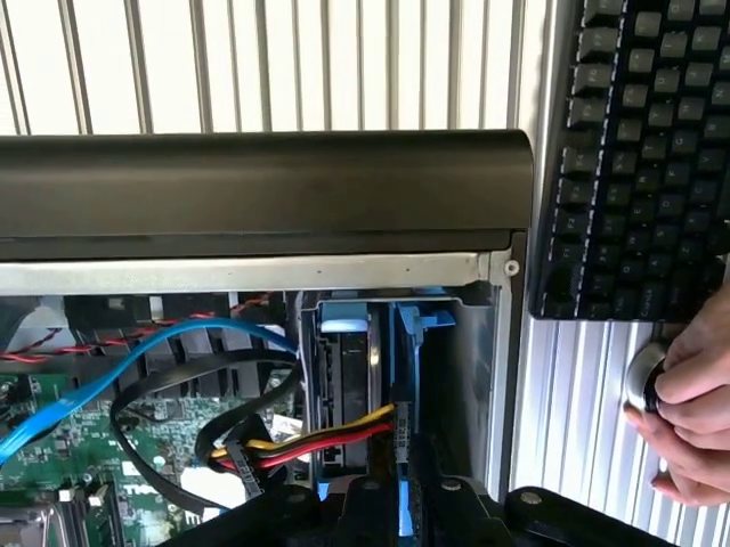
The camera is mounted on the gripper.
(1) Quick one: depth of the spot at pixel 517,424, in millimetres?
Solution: 353
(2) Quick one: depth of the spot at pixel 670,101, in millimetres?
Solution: 270
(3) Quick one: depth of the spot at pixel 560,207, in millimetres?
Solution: 284
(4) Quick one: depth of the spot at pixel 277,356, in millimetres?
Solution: 208
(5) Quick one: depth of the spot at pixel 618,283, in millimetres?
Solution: 295
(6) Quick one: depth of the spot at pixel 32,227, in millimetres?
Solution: 135
